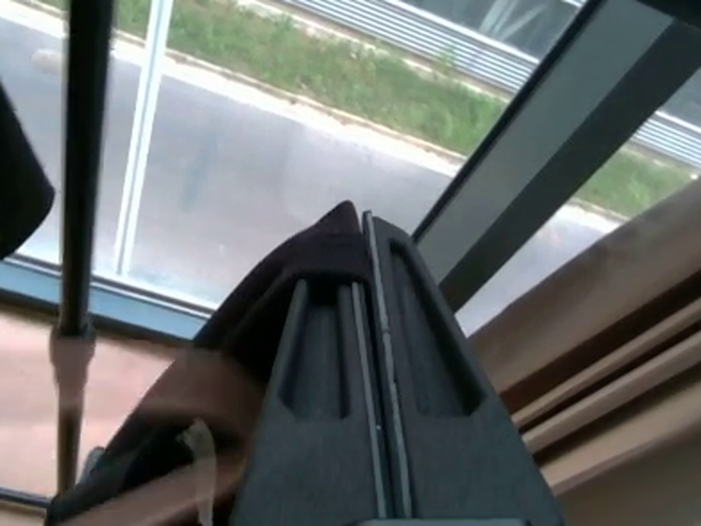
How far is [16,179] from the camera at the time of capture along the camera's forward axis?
1.656ft

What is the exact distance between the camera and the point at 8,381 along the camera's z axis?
3.606ft

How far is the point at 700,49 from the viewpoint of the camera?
59.7cm

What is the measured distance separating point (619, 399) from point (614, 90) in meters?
0.467

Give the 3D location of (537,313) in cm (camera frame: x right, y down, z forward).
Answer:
(26.0, 7.2, 83.4)

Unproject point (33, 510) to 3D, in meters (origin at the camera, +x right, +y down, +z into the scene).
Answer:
(-0.574, 0.448, 0.997)

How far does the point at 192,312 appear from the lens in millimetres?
1343

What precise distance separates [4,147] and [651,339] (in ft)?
2.669

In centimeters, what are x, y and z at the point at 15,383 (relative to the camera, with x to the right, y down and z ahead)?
(-67.0, 24.1, 110.2)

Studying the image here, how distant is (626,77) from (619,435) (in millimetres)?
521

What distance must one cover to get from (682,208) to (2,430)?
1.162 meters

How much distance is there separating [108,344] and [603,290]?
0.987 m

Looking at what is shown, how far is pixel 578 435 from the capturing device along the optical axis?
3.084ft

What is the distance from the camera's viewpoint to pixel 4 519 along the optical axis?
0.972 meters

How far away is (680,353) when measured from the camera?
80.4cm

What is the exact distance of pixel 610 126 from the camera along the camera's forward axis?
665mm

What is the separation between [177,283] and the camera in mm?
1343
